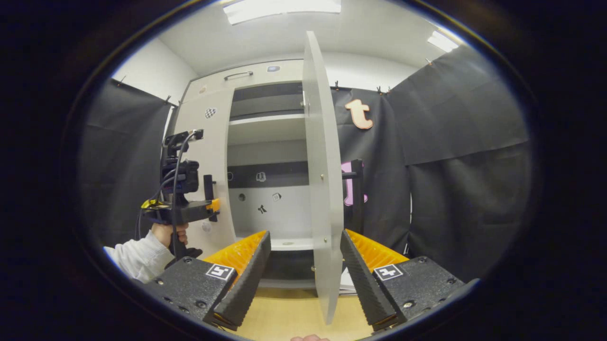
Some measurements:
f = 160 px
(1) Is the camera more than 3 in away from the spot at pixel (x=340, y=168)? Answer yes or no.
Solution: yes
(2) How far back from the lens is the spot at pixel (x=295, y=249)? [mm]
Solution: 436 mm
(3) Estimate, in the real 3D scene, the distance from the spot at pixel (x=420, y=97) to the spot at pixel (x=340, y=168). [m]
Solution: 1.126 m
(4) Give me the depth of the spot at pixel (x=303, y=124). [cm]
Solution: 48.9 cm
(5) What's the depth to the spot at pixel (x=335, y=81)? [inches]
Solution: 39.8 in
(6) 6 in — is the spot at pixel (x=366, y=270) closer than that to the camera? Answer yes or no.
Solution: yes
